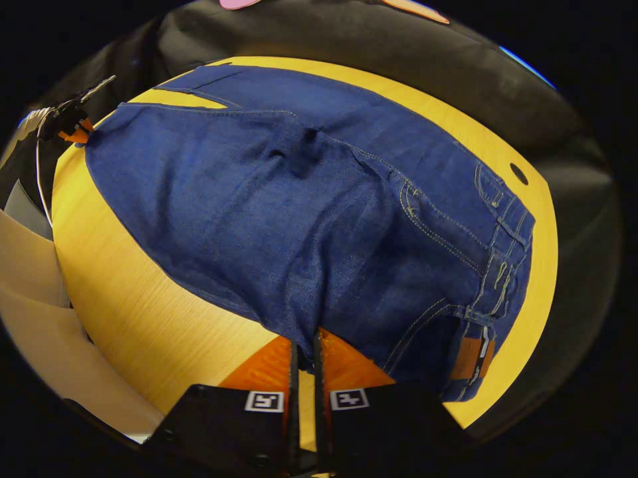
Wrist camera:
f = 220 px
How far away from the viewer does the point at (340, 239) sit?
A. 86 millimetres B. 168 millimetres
B. 168 millimetres
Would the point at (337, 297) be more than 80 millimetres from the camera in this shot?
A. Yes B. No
A. Yes
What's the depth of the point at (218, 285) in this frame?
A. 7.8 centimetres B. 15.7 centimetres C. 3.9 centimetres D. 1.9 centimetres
B. 15.7 centimetres
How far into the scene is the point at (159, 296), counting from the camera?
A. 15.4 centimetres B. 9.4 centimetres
A. 15.4 centimetres
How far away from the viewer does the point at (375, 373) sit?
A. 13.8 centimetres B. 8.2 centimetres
B. 8.2 centimetres
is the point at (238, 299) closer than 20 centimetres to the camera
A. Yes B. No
A. Yes
